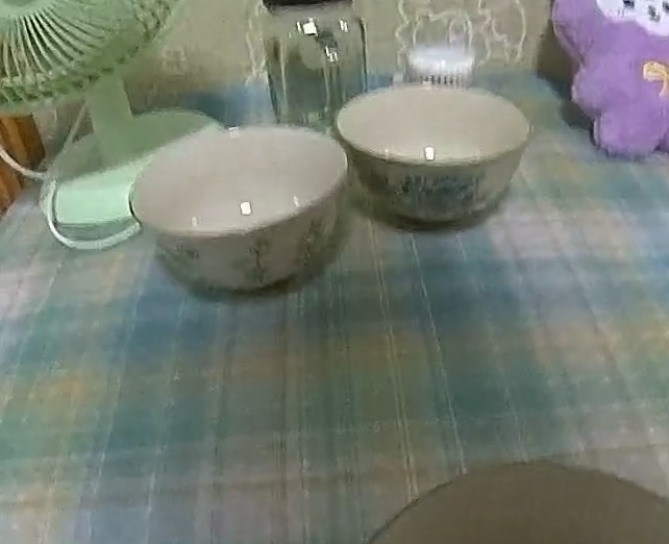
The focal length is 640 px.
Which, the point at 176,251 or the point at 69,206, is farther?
the point at 69,206

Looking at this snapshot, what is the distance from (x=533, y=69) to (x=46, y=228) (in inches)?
18.96

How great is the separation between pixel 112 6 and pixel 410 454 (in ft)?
1.03

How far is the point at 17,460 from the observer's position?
0.30 metres

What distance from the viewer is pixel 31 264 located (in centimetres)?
44.8

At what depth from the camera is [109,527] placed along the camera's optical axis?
0.27m

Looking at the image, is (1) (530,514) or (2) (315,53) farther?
(2) (315,53)

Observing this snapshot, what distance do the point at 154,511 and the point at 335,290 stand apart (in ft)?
0.56

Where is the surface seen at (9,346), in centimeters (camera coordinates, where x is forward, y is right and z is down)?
(37.6, -21.0, 3.7)

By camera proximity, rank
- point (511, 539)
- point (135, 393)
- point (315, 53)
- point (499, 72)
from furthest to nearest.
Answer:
1. point (499, 72)
2. point (315, 53)
3. point (135, 393)
4. point (511, 539)

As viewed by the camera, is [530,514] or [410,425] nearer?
[530,514]

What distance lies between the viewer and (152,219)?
358 millimetres

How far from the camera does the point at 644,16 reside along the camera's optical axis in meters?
0.48

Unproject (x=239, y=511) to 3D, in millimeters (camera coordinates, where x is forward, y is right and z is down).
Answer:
(267, -43, 104)

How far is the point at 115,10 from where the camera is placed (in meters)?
0.36

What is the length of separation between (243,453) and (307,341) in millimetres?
79

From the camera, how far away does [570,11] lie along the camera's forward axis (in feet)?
1.66

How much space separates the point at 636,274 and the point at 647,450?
0.467 feet

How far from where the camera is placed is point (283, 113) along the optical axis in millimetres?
514

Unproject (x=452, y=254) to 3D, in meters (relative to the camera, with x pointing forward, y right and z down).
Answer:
(0.403, 0.074, -0.012)

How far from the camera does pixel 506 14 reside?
0.58 m

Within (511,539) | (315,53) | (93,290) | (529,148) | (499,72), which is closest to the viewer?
(511,539)

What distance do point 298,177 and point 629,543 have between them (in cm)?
29.2
